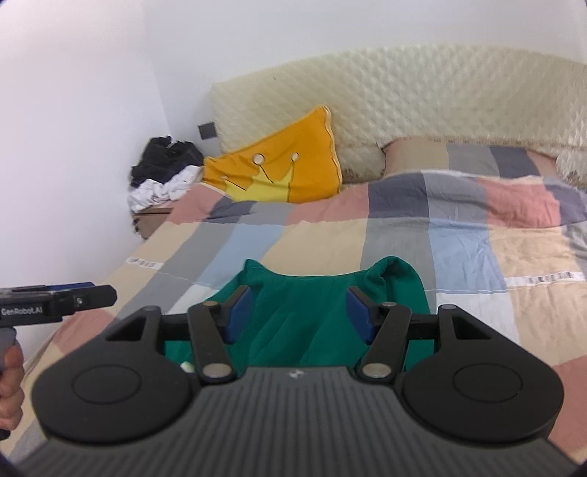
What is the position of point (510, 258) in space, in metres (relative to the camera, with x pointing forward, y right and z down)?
(0.487, 0.489, 0.071)

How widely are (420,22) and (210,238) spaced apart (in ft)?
3.547

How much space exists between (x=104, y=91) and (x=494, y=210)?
169.5 centimetres

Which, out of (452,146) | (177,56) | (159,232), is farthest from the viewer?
(177,56)

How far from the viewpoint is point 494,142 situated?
0.769 meters

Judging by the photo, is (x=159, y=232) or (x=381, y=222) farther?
(x=159, y=232)

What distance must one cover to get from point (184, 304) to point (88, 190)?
963 mm

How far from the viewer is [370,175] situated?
101.8 cm

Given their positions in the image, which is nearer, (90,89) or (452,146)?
(452,146)

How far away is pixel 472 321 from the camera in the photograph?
0.072 meters

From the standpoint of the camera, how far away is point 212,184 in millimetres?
1110

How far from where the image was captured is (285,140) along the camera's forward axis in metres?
0.987

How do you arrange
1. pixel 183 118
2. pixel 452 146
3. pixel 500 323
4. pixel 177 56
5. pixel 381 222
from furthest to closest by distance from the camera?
pixel 183 118
pixel 177 56
pixel 452 146
pixel 381 222
pixel 500 323

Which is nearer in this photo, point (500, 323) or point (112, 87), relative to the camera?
point (500, 323)

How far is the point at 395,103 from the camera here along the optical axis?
871 mm

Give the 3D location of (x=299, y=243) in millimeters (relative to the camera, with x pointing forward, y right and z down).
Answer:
(695, 3, 40)

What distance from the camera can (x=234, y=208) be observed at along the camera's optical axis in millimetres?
919

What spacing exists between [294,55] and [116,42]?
1.007 m

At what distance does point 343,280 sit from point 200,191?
72.3 centimetres

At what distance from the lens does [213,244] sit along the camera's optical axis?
0.778 metres

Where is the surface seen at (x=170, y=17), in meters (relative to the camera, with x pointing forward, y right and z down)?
(1.028, -0.699, -1.144)

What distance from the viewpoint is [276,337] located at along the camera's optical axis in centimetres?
38.9

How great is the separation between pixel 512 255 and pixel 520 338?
0.240m
